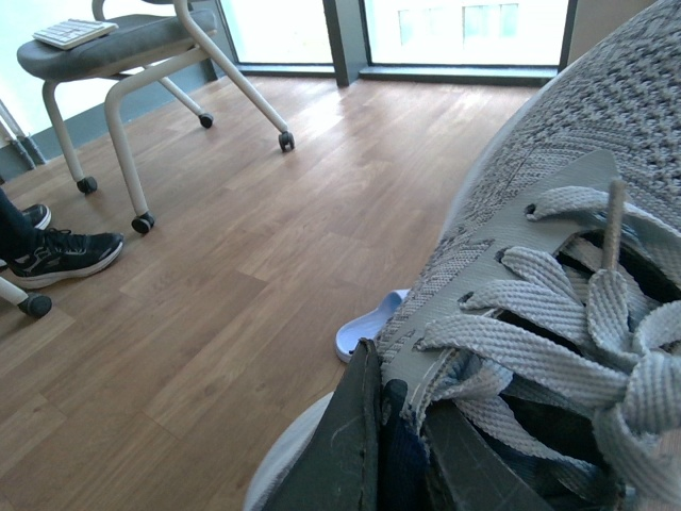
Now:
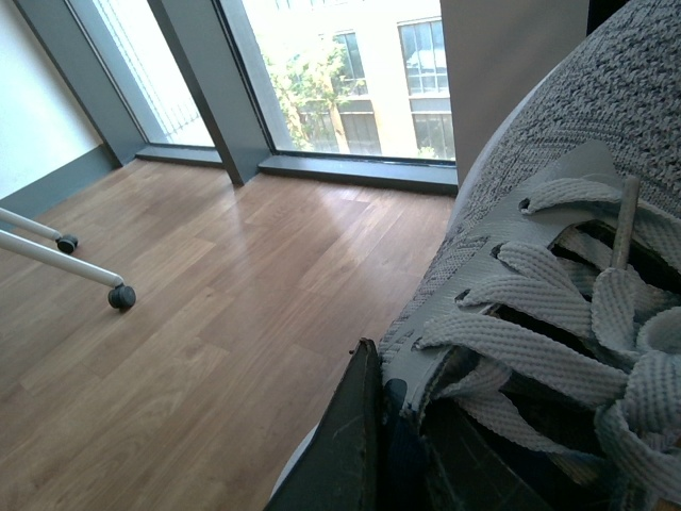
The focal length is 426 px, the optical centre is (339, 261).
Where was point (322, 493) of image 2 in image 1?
on the gripper
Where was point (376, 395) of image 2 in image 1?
on the gripper
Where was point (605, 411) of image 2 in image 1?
on the gripper
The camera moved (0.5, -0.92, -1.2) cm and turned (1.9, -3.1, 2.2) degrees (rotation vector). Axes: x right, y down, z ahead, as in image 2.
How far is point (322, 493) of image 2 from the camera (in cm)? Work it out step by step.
Same point in image 1: it moves with the camera, so can't triangulate
Estimated depth ≈ 5.7 cm
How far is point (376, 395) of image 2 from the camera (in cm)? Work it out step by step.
Same point in image 1: it moves with the camera, so can't triangulate
Estimated depth ≈ 7.6 cm
